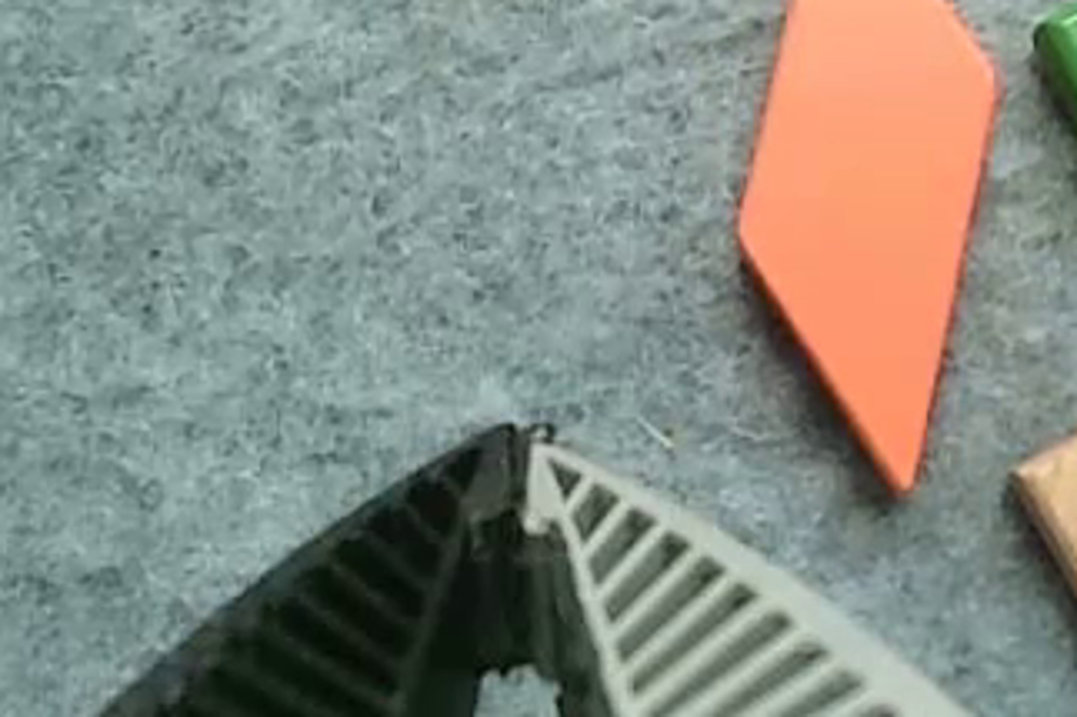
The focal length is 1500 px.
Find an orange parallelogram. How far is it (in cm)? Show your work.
Location: (878, 115)
Opposite edges: (756, 148), (975, 196)
Size in pixels = sqrt((975 - 756)^2 + (196 - 148)^2) = 224 px
True size: about 2.5 cm
Distance = focal length * true size / size in pixels = 1500 * 2.5 / 224 = 16.7 cm
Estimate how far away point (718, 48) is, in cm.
18.4
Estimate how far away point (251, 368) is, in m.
0.18
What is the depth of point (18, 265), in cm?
18.7
